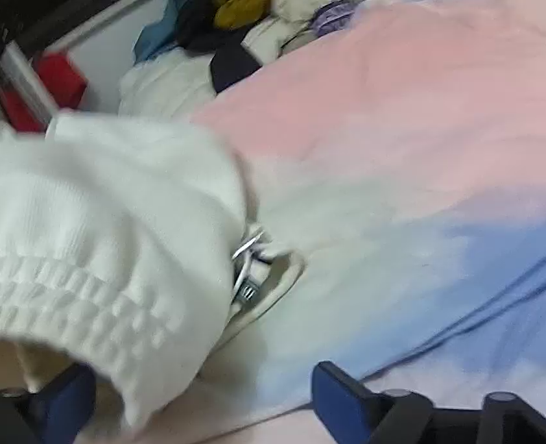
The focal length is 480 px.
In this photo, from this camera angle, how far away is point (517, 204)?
9.57 inches

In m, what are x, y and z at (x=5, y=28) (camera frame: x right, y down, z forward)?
(-0.709, -0.550, 1.110)

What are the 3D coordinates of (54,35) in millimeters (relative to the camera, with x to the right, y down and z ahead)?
(-758, -691, 1530)

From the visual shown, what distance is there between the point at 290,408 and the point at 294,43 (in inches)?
38.71

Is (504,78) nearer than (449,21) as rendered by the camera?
Yes

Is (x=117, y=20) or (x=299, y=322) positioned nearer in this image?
(x=299, y=322)

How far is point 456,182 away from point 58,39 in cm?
163.8

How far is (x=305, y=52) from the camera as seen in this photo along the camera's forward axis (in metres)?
0.520

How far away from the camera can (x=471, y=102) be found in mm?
338

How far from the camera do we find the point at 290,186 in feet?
1.156

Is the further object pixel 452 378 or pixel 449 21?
pixel 449 21

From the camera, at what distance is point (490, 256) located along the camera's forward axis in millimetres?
224

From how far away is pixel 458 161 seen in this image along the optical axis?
0.968 ft

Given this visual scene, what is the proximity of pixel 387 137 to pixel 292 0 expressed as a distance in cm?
82.1

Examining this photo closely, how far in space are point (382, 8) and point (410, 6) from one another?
35 millimetres

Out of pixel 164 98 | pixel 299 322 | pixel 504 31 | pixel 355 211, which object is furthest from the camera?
pixel 164 98

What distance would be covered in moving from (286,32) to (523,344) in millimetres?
1003

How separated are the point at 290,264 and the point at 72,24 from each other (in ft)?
5.294

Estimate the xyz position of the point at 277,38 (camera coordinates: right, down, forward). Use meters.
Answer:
(0.019, -0.420, 1.061)

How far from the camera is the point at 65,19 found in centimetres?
152.2

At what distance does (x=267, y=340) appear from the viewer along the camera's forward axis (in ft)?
0.804

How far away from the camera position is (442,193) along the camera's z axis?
27.9 centimetres

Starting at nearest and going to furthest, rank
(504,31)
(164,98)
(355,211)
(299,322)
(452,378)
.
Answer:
(452,378) < (299,322) < (355,211) < (504,31) < (164,98)
